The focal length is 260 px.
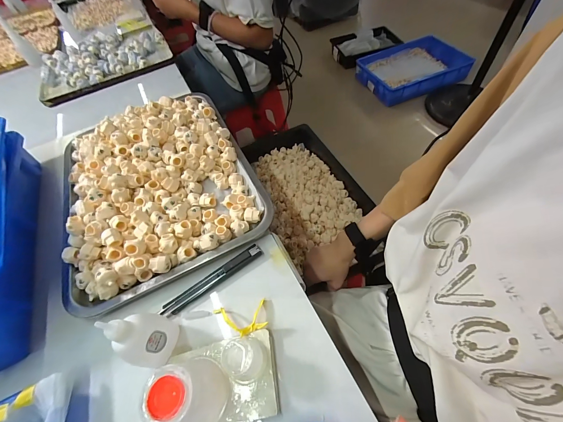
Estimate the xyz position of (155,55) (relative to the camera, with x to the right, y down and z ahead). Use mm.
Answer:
(-306, -377, 631)

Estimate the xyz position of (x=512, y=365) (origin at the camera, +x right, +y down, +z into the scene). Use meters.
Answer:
(0.147, 0.099, 0.167)

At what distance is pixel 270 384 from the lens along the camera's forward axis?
23.5cm

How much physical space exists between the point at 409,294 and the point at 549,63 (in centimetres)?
21.3

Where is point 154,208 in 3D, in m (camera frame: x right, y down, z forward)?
(-0.162, -0.003, 0.333)

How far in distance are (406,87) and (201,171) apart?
1543mm

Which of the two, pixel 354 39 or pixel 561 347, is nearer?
pixel 561 347

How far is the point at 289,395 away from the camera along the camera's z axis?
235mm

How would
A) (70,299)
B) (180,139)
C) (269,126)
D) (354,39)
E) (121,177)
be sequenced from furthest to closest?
(354,39), (269,126), (180,139), (121,177), (70,299)

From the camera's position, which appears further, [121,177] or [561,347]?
[121,177]

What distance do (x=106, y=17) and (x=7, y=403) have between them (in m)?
0.972

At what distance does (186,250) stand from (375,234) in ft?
0.920

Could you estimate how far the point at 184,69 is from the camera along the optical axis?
0.992 metres

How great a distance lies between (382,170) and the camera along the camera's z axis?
4.941 ft

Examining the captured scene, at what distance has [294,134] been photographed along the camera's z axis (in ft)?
2.442

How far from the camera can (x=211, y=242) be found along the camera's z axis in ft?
0.994

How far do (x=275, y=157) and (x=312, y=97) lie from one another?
1.109m

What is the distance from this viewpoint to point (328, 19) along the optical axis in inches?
83.35

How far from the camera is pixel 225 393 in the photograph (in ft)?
0.775

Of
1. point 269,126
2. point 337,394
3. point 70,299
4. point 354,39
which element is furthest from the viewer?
point 354,39

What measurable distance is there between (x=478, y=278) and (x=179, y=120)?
41.6 centimetres

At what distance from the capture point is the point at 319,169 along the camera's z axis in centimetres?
69.0

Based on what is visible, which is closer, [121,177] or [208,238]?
[208,238]
